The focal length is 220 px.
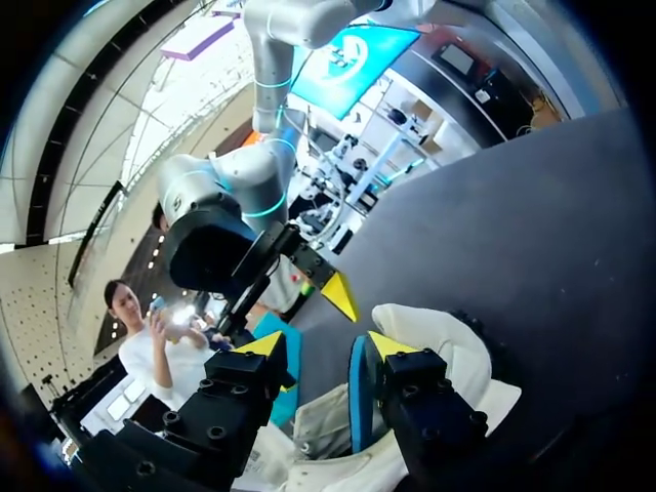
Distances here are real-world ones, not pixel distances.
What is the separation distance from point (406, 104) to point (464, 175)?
10.112 ft

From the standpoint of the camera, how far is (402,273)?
37.4 cm

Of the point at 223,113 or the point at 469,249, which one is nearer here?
the point at 469,249

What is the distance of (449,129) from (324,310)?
180.6cm

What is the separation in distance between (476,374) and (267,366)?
11.5 cm

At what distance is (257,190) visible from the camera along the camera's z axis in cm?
31.9

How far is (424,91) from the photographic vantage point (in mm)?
1247

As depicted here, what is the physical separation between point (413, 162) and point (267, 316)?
4.23 meters

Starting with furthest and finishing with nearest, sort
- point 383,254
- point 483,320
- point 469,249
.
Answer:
point 383,254
point 469,249
point 483,320

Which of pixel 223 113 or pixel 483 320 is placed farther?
pixel 223 113

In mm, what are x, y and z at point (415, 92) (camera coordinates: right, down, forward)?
(738, -1308, 1327)

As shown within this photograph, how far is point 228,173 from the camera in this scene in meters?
0.29

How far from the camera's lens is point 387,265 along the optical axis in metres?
0.45

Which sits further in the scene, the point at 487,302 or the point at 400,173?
the point at 400,173

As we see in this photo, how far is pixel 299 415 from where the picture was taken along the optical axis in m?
0.12

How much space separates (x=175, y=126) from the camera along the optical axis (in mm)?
4123

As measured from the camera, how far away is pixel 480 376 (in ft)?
0.29

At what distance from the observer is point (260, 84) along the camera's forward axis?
408 millimetres

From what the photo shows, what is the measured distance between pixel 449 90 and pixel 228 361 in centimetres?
203.8

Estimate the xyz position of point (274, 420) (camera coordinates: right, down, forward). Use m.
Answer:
(-0.107, 0.349, 0.336)

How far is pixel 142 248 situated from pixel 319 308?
653.1 cm

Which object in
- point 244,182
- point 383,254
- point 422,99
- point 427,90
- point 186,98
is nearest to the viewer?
point 244,182

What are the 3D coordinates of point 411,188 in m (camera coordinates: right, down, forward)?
(0.273, -0.201, 0.637)
